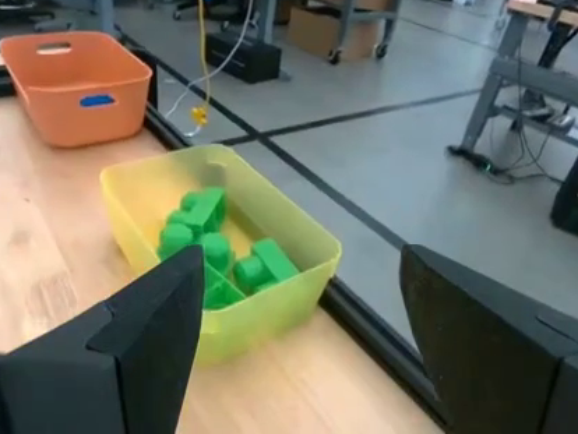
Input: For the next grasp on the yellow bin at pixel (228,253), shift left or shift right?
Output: left
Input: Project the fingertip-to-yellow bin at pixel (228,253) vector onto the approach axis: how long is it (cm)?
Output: 22.6
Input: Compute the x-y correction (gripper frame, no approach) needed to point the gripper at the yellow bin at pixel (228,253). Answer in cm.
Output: left by 3.5 and down by 12.3
